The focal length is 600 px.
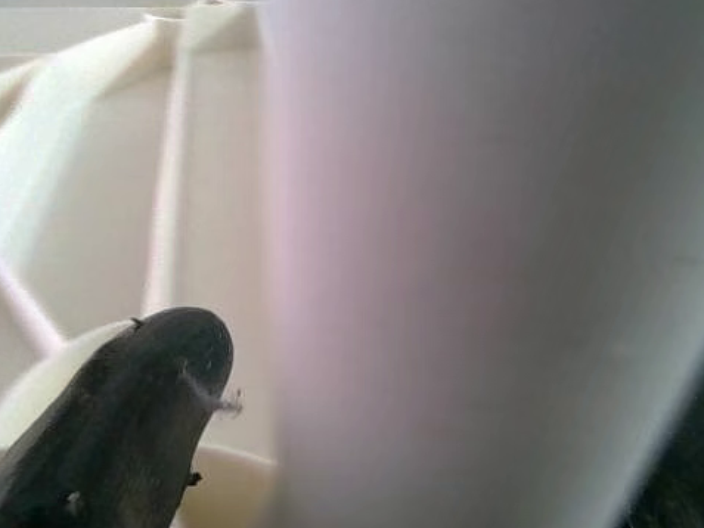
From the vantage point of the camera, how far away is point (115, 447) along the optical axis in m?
0.06

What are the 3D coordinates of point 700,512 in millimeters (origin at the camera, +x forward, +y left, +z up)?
(64, -37, -26)

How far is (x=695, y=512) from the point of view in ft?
0.21

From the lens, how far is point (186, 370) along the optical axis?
0.256 ft

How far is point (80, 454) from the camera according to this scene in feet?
0.20

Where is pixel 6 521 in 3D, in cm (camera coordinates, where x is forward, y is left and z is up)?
(5.4, 3.2, -2.4)

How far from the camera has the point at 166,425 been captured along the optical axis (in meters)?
0.07

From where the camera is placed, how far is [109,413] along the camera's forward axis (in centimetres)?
6.5

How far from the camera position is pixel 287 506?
0.243ft

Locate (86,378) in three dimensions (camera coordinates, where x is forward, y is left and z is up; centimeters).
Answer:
(6.9, 3.1, -1.3)

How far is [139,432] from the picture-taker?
67mm

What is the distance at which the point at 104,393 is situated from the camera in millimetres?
67
